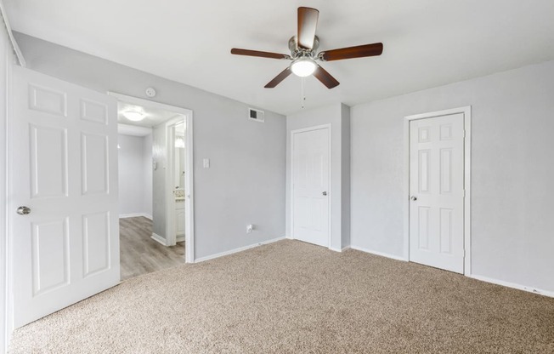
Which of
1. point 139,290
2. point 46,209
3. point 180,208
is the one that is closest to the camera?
point 46,209

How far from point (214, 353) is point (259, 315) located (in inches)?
20.2

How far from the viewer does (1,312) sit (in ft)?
5.04

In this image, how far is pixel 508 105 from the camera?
262cm

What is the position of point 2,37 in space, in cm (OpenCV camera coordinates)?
(-193, -98, 164)

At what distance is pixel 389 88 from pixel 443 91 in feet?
2.18

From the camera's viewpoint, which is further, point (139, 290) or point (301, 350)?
point (139, 290)

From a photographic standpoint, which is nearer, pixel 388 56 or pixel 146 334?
pixel 146 334

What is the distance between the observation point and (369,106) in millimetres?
3691

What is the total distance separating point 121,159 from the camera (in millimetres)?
6605

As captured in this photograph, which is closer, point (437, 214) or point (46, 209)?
point (46, 209)

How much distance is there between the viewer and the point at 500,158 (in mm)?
2652

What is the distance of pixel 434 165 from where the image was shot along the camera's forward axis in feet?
10.3

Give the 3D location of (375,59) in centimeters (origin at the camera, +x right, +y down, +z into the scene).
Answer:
(99, -119, 236)

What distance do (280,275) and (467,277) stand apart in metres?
2.24

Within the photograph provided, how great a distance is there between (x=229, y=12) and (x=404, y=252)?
3560mm

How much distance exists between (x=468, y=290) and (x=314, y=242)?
83.3 inches

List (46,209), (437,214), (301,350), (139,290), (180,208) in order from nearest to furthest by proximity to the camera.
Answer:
(301,350), (46,209), (139,290), (437,214), (180,208)

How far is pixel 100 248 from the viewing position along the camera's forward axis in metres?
2.34

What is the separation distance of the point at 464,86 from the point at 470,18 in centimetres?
140

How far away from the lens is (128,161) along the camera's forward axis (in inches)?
265

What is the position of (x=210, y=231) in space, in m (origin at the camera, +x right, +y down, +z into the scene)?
(-0.96, 0.79, 3.36)

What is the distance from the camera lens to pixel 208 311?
6.77 ft
